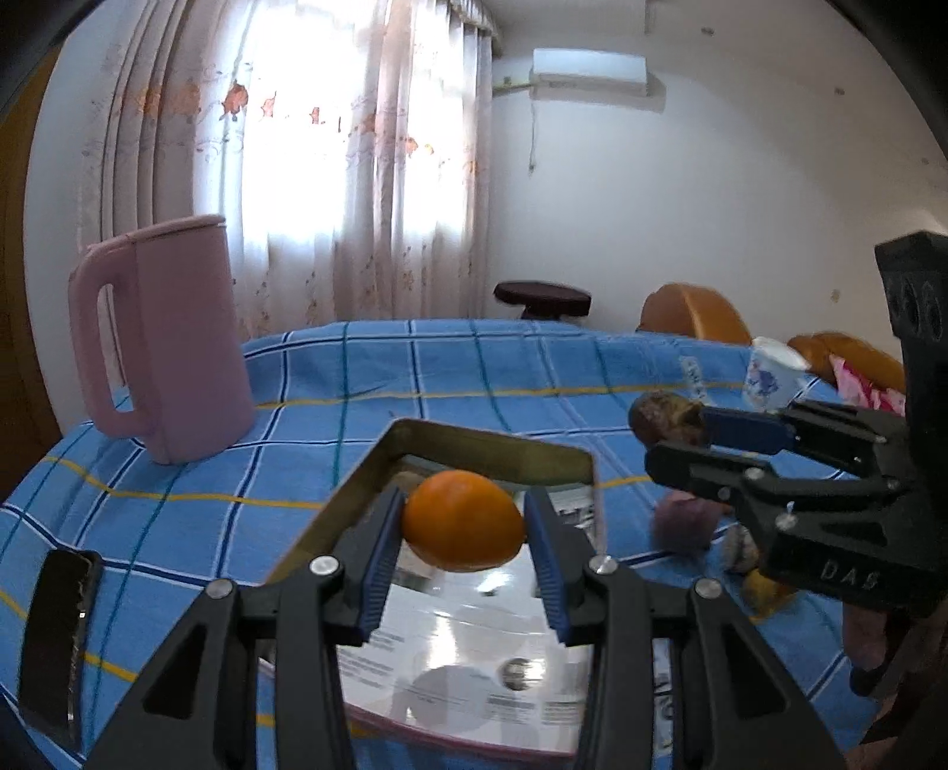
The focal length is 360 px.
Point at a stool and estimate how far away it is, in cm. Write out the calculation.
Position in the image: (543, 299)
Endpoints: (495, 298), (591, 303)
Size in pixels = √((591 − 495)² + (303 − 298)²) = 96 px
Real size ≈ 57.3 cm
Depth = focal length × real size / size in pixels = 360 × 57.3 / 96 = 214.9 cm
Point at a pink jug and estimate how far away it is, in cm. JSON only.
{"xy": [159, 343], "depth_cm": 21.7}
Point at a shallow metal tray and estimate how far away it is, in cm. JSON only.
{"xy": [491, 446], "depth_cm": 25.9}
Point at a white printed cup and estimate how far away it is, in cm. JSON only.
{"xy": [770, 376], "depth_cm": 37.6}
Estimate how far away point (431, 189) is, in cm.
169.4
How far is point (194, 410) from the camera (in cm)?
25.6
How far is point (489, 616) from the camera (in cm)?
17.1
